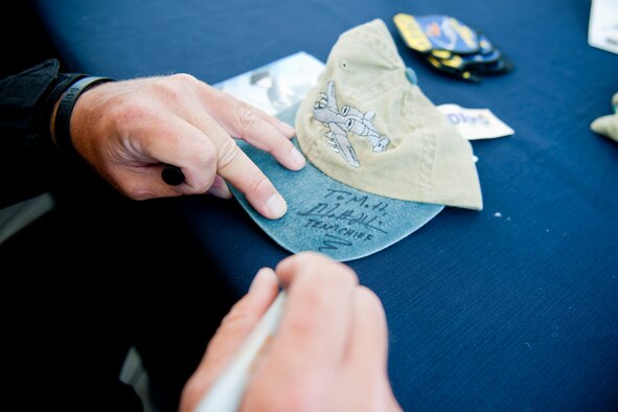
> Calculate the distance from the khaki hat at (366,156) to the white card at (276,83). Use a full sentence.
As the crow flies, the khaki hat at (366,156) to the white card at (276,83) is 0.188 m.
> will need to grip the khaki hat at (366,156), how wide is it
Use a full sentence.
The real-world width of the khaki hat at (366,156) is close to 0.189 m.
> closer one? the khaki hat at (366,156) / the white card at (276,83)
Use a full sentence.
For the khaki hat at (366,156) versus the white card at (276,83), closer to the camera is the khaki hat.
